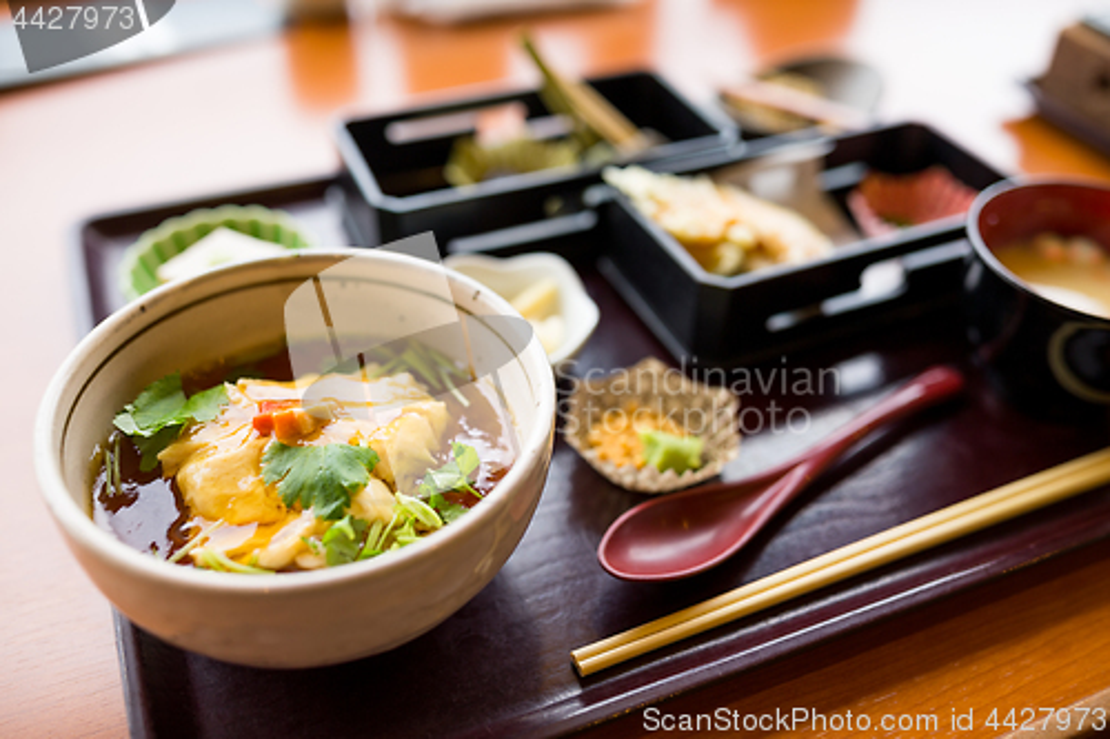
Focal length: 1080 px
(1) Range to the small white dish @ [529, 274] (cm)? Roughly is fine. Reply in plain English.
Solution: It's about 43 centimeters away.
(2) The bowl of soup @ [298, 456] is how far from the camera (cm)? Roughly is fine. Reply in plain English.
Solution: The depth is 31 centimeters.
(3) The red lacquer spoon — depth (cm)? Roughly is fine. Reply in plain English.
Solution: 37 centimeters or so.
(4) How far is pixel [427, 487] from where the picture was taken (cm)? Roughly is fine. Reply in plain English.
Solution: Estimated at 32 centimeters.
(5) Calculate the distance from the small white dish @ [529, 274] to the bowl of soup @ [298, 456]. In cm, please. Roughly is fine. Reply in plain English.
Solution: Estimated: 15 centimeters.
